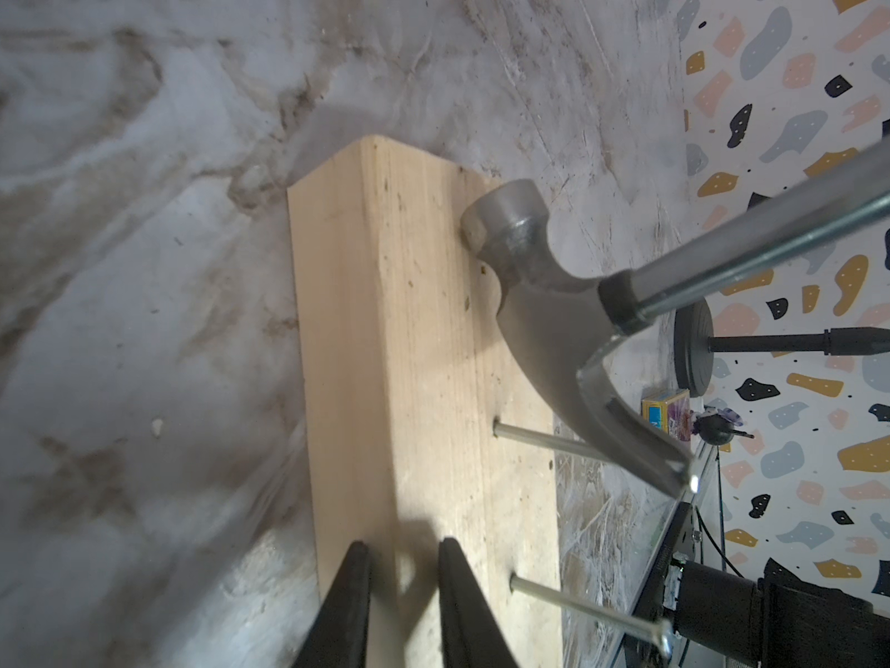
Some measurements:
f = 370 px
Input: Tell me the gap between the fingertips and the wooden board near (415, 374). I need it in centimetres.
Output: About 4.4 cm straight-line.
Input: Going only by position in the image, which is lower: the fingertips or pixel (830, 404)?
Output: The fingertips are lower in the image.
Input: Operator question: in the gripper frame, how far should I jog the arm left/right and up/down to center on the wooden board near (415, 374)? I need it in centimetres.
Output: It's 0.3 cm right and 4.1 cm up.
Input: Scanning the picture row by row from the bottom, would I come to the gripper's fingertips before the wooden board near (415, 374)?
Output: Yes.
